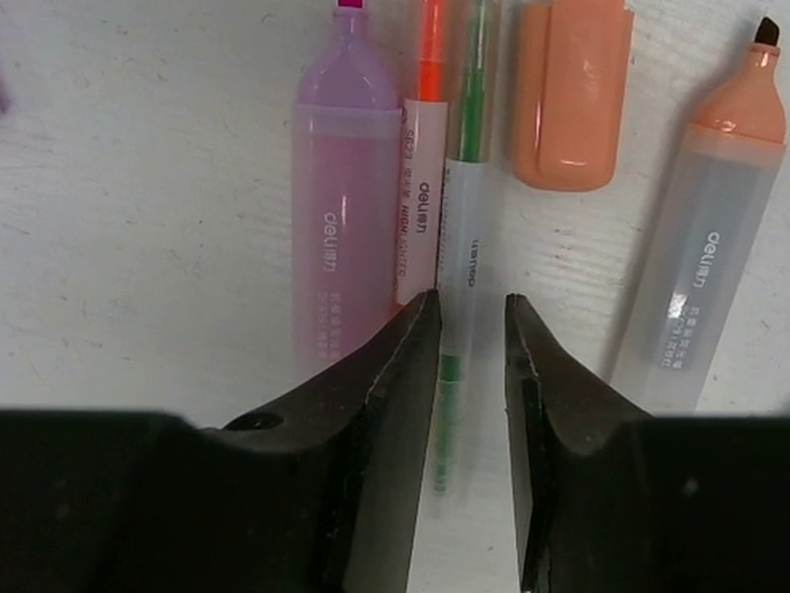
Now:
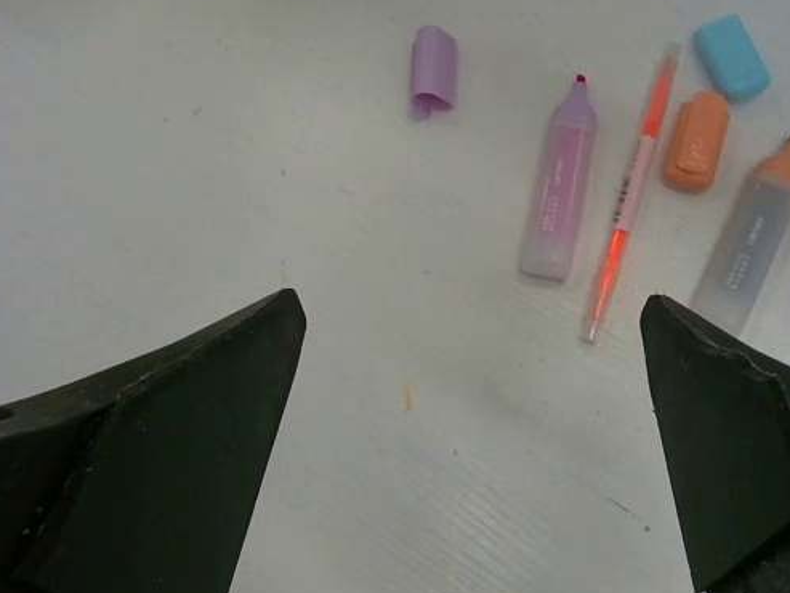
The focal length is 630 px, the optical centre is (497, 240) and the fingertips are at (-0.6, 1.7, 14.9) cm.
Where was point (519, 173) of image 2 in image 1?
[245, 225]
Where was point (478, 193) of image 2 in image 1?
[156, 282]
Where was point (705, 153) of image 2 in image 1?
[600, 125]
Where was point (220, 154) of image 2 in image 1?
out of view
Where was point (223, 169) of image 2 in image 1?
out of view
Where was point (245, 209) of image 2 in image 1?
out of view
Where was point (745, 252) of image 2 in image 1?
[692, 302]
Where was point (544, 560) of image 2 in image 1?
out of view
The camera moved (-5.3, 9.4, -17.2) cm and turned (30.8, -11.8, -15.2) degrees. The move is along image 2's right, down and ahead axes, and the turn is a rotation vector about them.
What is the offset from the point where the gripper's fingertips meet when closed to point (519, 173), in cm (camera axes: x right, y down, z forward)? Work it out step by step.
In image 1: (245, 225)
Lens distortion: small
Corrected for the turn = (245, 225) rotated by (-30.8, 11.8, 15.2) degrees = (334, 524)
Parallax in y = 524 - 173 = 351 px
Pixels from centre = 524 - 240 = 284 px
Depth = (focal length * move down - pixels from centre * move ahead) / parallax = (630 * 9.4 - 284 * (-17.2)) / 351 = (5922 - (-4884.8)) / 351 = 10806.8 / 351 = 30.8 cm
Right of the camera = (x - centre x) * depth / focal length = (519 - 497) * 30.8 / 630 = 1.1 cm
Down from the camera = (y - centre y) * depth / focal length = (173 - 240) * 30.8 / 630 = -3.3 cm
From the fingertips = (right, down, depth) - fingertips = (1.1, -3.3, 30.8) - (-0.6, 1.7, 14.9) = (1.7, -5.0, 15.9) cm
Between the fingers? no
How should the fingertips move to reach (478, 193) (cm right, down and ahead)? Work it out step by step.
In image 1: (156, 282)
Lens distortion: small
Corrected for the turn = (156, 282) rotated by (-30.8, 11.8, 15.2) degrees = (226, 558)
Parallax in y = 558 - 193 = 365 px
Pixels from centre = 558 - 240 = 318 px
Depth = (focal length * move down - pixels from centre * move ahead) / parallax = (630 * 9.4 - 318 * (-17.2)) / 365 = (5922 - (-5469.6)) / 365 = 11391.6 / 365 = 31.2 cm
Right of the camera = (x - centre x) * depth / focal length = (478 - 497) * 31.2 / 630 = -0.9 cm
Down from the camera = (y - centre y) * depth / focal length = (193 - 240) * 31.2 / 630 = -2.3 cm
From the fingertips = (right, down, depth) - fingertips = (-0.9, -2.3, 31.2) - (-0.6, 1.7, 14.9) = (-0.3, -4.0, 16.3) cm
Between the fingers? no
